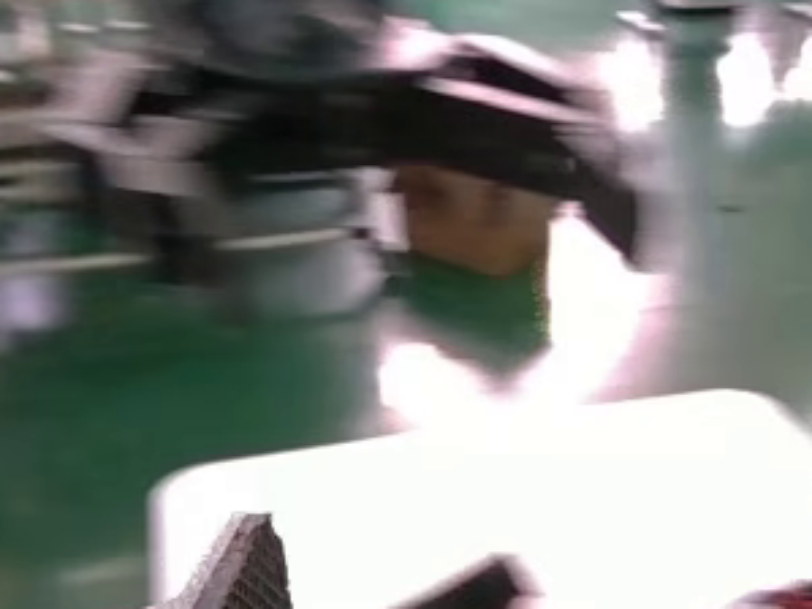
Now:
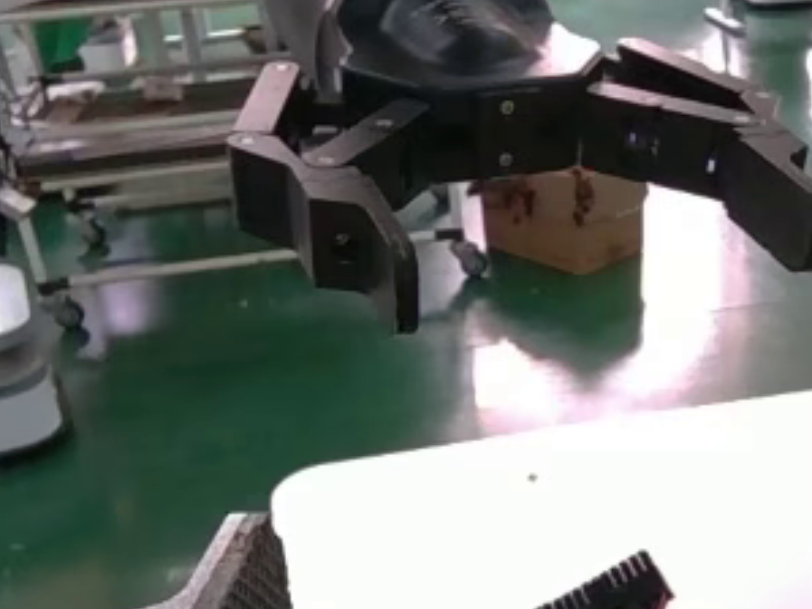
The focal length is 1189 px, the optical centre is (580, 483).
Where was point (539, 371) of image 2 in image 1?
[453, 370]
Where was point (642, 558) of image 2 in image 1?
[504, 557]
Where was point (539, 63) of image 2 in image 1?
[376, 57]
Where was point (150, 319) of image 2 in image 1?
[53, 314]
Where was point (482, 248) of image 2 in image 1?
[401, 248]
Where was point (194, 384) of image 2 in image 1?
[97, 382]
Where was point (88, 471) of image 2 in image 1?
out of view
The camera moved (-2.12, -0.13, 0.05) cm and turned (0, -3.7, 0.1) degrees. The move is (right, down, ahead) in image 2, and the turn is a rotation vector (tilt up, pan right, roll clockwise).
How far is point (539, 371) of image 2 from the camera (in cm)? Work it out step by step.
Match in image 1: (453, 370)
Lens distortion: small
With the camera's turn undone = (453, 370) rotated by (0, 3.7, -0.1) degrees = (530, 371)
Disparity in x = 530 - 539 = -9 px, too small to triangulate
Depth: about 266.2 cm
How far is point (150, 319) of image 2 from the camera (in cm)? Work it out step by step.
Match in image 1: (53, 314)
Lens distortion: small
With the camera's turn undone = (53, 314) rotated by (0, 3.7, -0.1) degrees = (142, 319)
Disparity in x = 142 - 150 = -8 px, too small to triangulate
Depth: about 295.0 cm
